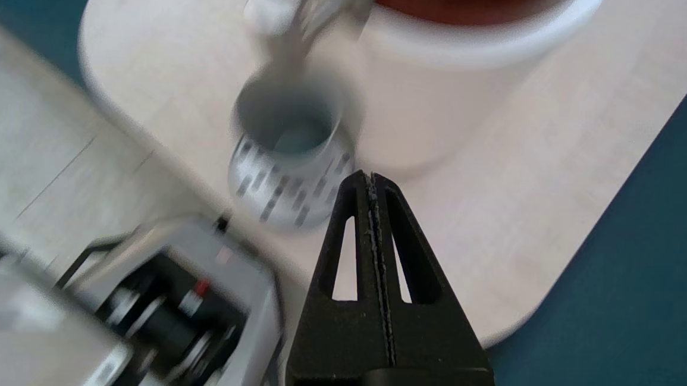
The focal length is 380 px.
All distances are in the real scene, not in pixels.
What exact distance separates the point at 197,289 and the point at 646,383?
94.6 centimetres

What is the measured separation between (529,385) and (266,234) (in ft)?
1.908

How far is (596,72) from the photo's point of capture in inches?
18.56

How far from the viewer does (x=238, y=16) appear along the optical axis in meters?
0.468

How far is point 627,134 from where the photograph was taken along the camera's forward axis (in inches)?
17.95

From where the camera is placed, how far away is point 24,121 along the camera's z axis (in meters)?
1.330

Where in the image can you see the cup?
(292, 130)

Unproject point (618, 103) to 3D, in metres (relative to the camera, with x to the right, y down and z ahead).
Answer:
(0.324, -0.106, 0.464)

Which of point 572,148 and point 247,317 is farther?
point 247,317

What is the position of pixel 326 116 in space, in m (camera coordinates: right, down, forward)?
(-0.015, -0.064, 0.322)

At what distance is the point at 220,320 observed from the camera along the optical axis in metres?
0.946

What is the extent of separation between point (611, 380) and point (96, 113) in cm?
162.8

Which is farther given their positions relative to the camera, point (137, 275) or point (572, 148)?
point (137, 275)

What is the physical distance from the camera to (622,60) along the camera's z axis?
1.563 ft

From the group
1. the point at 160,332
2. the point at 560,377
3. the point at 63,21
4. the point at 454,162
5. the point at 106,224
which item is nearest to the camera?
the point at 454,162

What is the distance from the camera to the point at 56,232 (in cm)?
124.2

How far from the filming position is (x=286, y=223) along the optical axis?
0.369m
